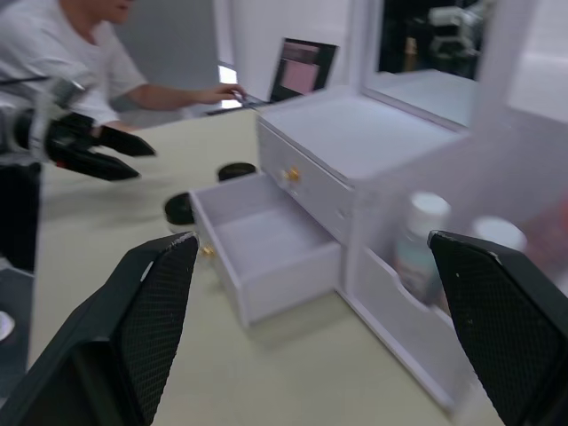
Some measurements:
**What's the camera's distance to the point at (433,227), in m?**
0.219 m

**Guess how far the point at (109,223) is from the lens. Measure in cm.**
40.9 cm

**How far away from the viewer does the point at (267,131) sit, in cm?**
33.4 cm

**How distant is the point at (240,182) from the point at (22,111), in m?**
0.258 m

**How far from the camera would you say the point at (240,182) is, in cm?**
36.3 cm

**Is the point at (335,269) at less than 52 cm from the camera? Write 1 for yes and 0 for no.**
1

